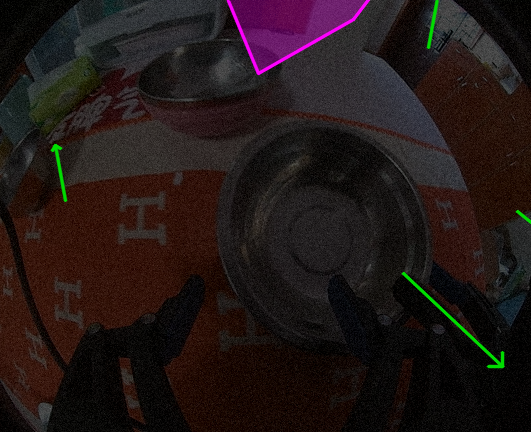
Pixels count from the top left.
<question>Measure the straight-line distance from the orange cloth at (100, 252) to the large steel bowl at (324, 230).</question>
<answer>The distance is about 18.9 cm.</answer>
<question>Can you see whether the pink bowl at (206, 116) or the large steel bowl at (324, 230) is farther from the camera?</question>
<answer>That would be the large steel bowl.</answer>
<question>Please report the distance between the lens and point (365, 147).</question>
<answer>Maybe 13.4 cm.</answer>
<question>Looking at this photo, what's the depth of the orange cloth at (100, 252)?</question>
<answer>The camera is 13.0 cm from the orange cloth at (100, 252).</answer>
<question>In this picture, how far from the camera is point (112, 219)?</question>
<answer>14.0 cm, roughly.</answer>
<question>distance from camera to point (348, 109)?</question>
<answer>Somewhere near 21.4 cm.</answer>
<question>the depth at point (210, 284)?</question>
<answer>It's 13.7 cm away.</answer>
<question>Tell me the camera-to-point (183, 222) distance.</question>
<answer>Depth: 14.8 cm.</answer>
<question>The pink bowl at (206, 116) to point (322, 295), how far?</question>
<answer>15.2 cm or so.</answer>
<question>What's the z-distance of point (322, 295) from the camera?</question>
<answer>I'd estimate 14.4 cm.</answer>
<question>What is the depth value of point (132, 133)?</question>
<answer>16.7 cm from the camera.</answer>
